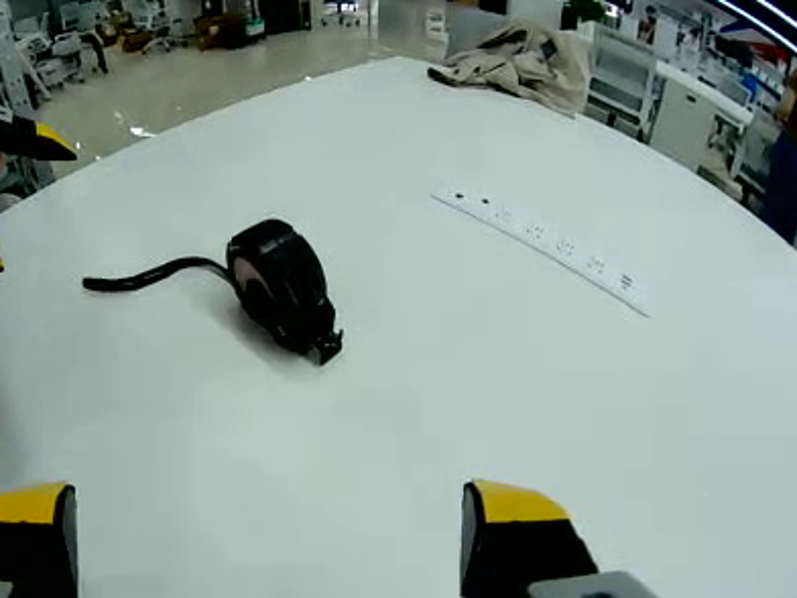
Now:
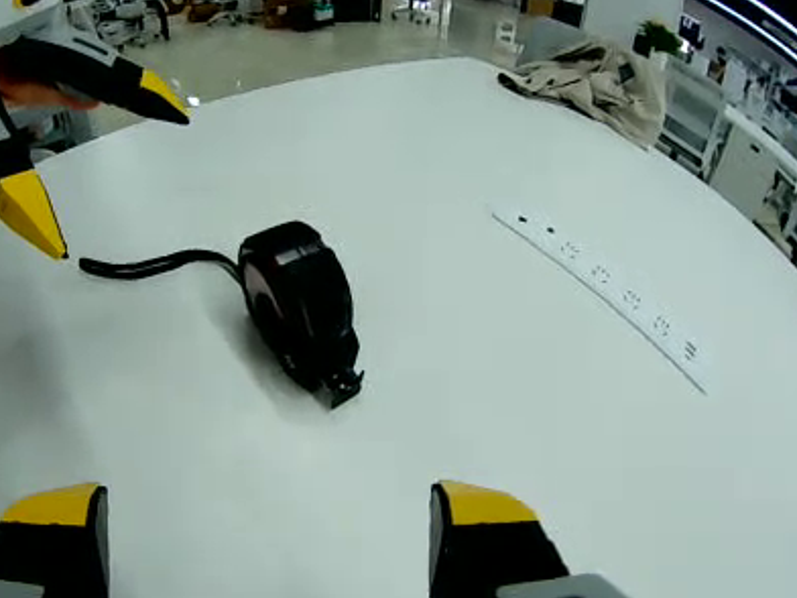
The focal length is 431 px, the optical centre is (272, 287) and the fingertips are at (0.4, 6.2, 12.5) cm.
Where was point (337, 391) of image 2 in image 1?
[323, 349]
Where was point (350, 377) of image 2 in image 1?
[332, 337]
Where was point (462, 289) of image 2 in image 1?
[413, 259]
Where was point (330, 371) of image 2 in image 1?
[315, 335]
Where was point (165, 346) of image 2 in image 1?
[172, 339]
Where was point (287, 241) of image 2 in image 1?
[266, 234]
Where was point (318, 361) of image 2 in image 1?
[304, 326]
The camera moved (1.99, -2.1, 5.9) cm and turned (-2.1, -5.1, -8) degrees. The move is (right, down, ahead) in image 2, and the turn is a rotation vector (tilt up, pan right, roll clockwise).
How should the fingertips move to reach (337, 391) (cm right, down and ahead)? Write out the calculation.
Same point in image 1: (323, 349)
Lens distortion: small
Corrected for the turn = (323, 349) rotated by (2.1, 5.1, 8) degrees = (354, 343)
Shift in y = 343 - 391 = -48 px
Pixels from centre = 343 - 287 = 56 px
Depth = (focal length * move down - pixels from centre * move ahead) / shift = (431 * (-2.1) - 56 * 5.9) / (-48) = (-905.1 - 330.4) / (-48) = -1235.5 / (-48) = 25.7 cm
Right of the camera: about 4.0 cm
Down from the camera: about 6.4 cm
Offset = (right, down, depth) - fingertips = (4.0, 6.4, 25.7) - (0.4, 6.2, 12.5) = (3.6, 0.2, 13.2) cm
Between the fingers? no
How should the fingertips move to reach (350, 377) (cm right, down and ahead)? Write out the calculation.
Same point in image 1: (332, 337)
Lens distortion: small
Corrected for the turn = (332, 337) rotated by (2.1, 5.1, 8) degrees = (365, 332)
Shift in y = 332 - 377 = -45 px
Pixels from centre = 332 - 287 = 45 px
Depth = (focal length * move down - pixels from centre * move ahead) / shift = (431 * (-2.1) - 45 * 5.9) / (-45) = (-905.1 - 265.5) / (-45) = -1170.6 / (-45) = 26.0 cm
Right of the camera: about 4.8 cm
Down from the camera: about 5.6 cm
Offset = (right, down, depth) - fingertips = (4.8, 5.6, 26.0) - (0.4, 6.2, 12.5) = (4.4, -0.6, 13.5) cm
Between the fingers? no
